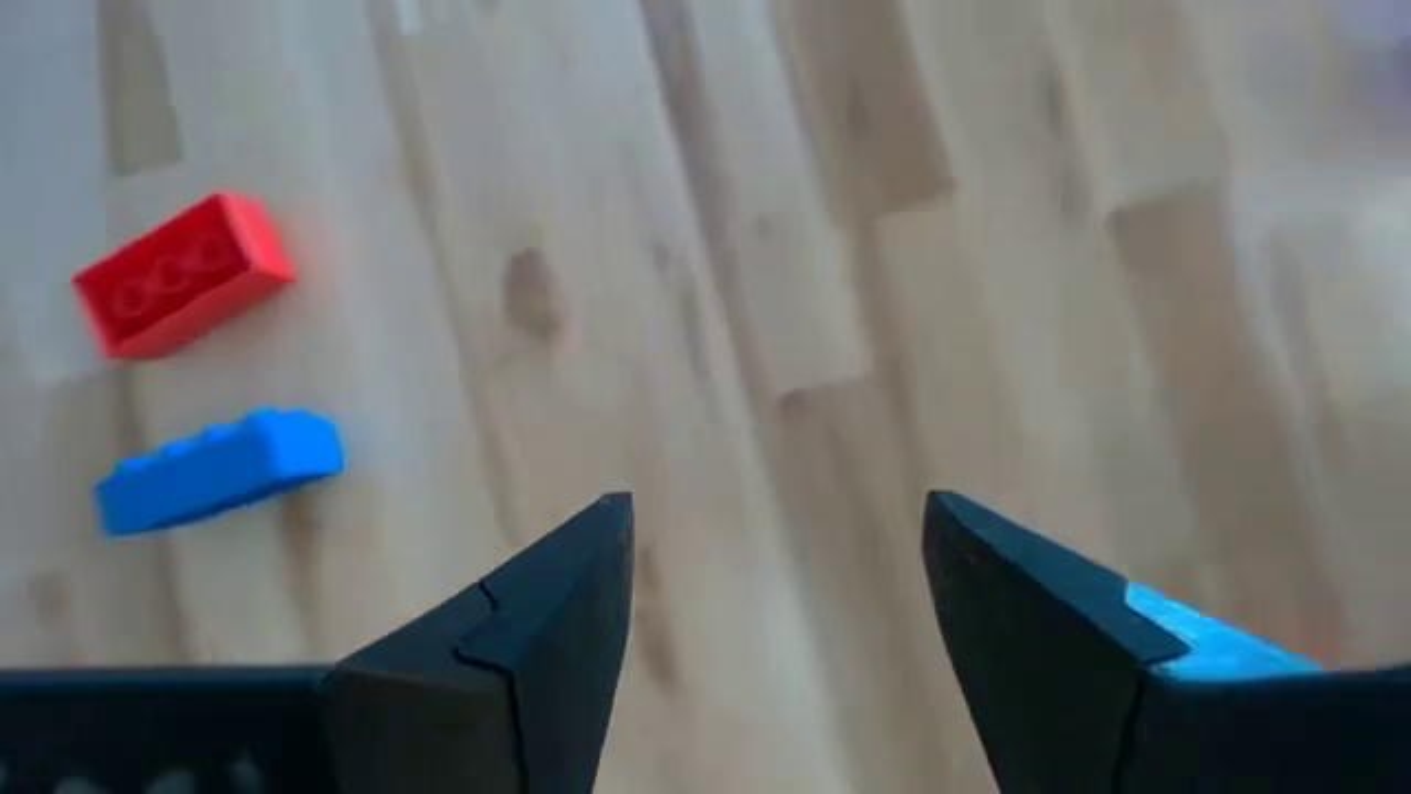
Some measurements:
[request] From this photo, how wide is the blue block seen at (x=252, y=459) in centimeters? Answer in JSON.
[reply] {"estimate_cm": 2.6}
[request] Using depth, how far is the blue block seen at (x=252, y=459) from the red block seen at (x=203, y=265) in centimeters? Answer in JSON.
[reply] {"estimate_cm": 7.2}
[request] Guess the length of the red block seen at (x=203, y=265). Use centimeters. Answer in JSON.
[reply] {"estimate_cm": 6.6}
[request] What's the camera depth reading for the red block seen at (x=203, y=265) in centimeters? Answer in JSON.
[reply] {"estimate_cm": 24.1}
